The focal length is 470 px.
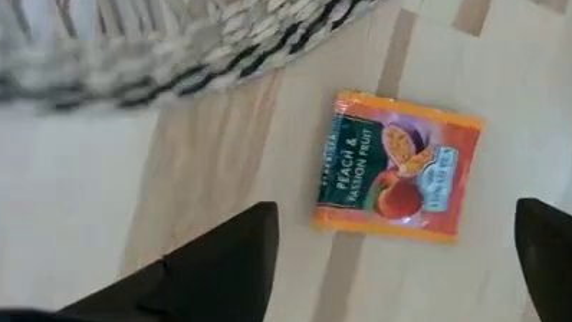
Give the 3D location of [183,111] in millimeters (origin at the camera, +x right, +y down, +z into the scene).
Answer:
(-43, -21, 207)

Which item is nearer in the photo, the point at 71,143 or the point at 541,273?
the point at 541,273

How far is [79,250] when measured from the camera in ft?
0.698

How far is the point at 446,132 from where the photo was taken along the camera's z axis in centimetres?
22.3

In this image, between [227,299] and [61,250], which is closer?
[227,299]

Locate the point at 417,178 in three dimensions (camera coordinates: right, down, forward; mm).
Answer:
(65, 9, 225)

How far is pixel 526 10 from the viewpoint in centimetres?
21.6

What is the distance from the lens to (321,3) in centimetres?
20.5

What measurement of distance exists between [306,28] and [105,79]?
0.086 metres

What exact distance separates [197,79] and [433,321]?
17.1 cm

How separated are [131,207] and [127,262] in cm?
2.5

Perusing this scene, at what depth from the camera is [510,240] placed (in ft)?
0.788

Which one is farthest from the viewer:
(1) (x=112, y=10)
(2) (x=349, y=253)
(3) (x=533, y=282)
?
(2) (x=349, y=253)

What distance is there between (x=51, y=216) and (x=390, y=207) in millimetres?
148

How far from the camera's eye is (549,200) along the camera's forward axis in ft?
0.784

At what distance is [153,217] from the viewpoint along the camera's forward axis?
214mm

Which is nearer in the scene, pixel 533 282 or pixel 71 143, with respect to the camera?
pixel 533 282

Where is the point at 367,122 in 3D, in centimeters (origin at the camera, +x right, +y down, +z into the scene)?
(3.9, -1.8, 21.7)

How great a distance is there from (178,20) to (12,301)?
13.5cm

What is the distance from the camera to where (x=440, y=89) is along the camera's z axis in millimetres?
219

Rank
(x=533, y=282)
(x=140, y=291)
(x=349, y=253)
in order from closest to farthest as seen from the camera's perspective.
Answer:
(x=140, y=291)
(x=533, y=282)
(x=349, y=253)

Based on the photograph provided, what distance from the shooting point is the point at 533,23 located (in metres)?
0.218
